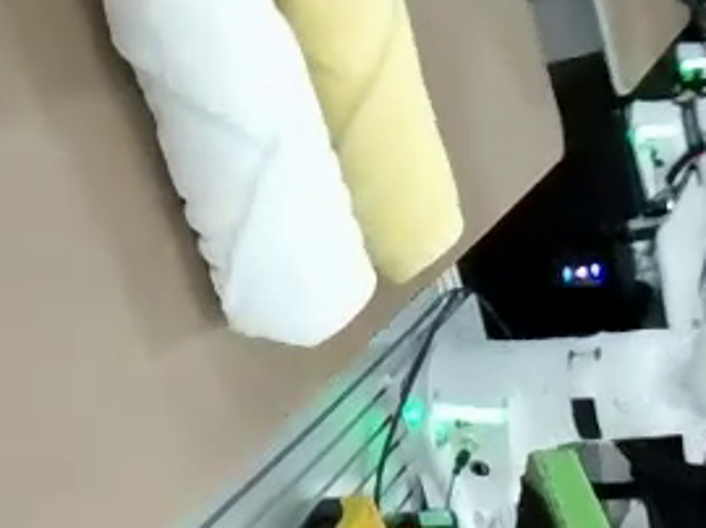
Is point (x=621, y=22) more remote from the camera than point (x=516, y=367)? Yes
Is point (x=670, y=406) more remote from the camera than point (x=602, y=77)? No
Is point (x=50, y=249) more remote from the camera than point (x=644, y=372)? No
How much distance separates the camera from point (x=385, y=160) (cm)? No need to be exact. Answer in a sentence. The camera is 58 centimetres from point (x=385, y=160).
What is the Euclidean distance between point (x=50, y=249) and point (x=670, y=406) (cm)? No need to be exact. Tell me briefly. Best guess: 67 centimetres.
Let me check the distance from point (x=602, y=77) to point (x=644, y=372). Report lengths in cm. No need to be exact. Tell me briefly. Roughly 119 centimetres.
